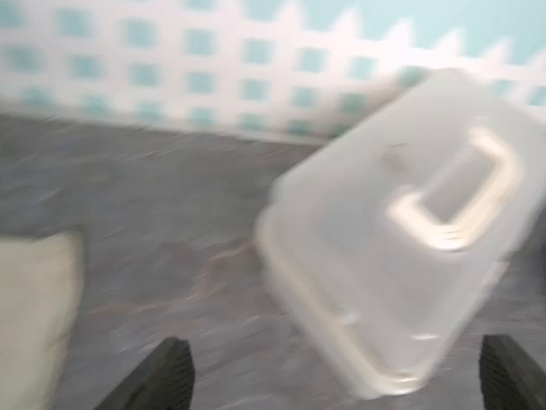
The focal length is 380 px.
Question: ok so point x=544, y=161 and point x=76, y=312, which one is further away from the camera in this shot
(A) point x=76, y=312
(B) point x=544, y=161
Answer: (A)

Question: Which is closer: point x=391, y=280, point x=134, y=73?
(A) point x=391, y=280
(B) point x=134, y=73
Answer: (A)

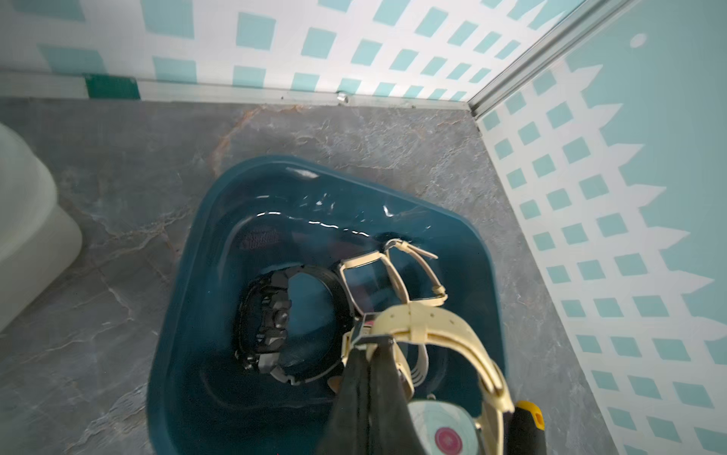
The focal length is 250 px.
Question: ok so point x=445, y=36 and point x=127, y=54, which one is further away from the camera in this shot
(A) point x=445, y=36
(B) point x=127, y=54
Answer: (A)

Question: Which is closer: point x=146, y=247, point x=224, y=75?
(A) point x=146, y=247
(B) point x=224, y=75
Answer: (A)

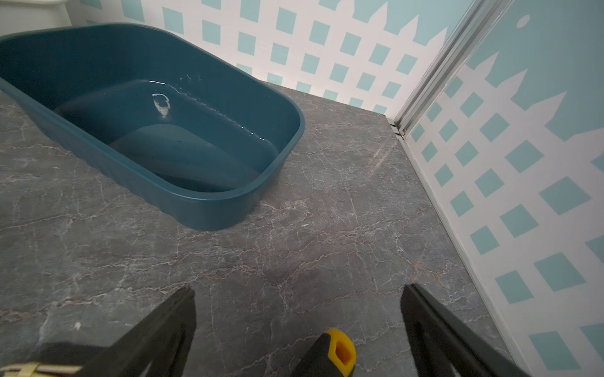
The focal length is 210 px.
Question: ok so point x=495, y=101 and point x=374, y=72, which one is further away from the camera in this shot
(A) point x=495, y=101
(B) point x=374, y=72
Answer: (B)

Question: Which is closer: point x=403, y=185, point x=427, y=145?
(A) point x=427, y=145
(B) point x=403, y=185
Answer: (B)

